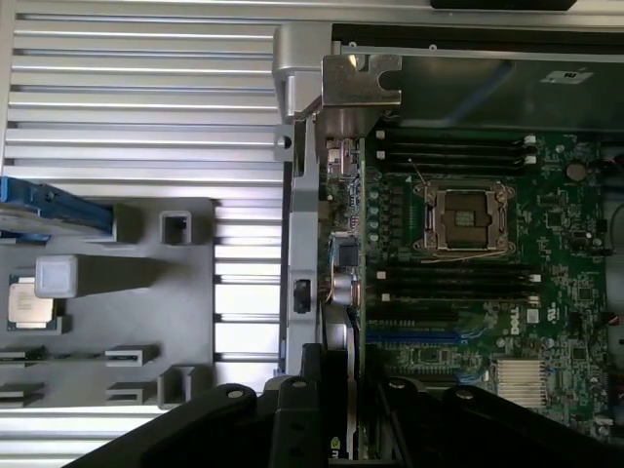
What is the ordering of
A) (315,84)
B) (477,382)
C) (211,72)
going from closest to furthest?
(315,84) < (477,382) < (211,72)

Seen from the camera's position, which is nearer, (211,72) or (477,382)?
(477,382)

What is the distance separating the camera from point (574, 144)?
1.271ft

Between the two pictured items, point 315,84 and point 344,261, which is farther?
point 315,84

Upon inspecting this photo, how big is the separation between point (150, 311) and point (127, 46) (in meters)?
0.28

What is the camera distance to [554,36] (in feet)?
0.79

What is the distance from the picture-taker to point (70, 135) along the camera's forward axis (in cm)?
40.5

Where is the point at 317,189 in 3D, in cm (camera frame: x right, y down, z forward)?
(0.3, -3.1, 24.3)

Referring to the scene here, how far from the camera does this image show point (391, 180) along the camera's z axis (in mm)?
381

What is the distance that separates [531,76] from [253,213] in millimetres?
268

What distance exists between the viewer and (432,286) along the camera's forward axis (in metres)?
0.37

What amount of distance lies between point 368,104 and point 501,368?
0.33 m

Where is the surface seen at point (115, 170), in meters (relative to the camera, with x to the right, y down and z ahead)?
(-0.207, -0.071, 0.402)

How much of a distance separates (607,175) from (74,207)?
497 millimetres

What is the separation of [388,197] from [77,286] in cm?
27.2

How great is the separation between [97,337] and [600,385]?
497mm

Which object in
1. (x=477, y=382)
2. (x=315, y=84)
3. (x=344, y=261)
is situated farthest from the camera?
(x=477, y=382)

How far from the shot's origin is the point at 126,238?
0.37 meters

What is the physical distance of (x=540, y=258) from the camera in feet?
1.25

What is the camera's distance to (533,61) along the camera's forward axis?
0.801 feet

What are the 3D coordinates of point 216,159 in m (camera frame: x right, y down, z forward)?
(-0.100, -0.083, 0.404)

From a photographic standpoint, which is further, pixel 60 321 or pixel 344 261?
pixel 60 321

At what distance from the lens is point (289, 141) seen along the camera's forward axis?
251 millimetres
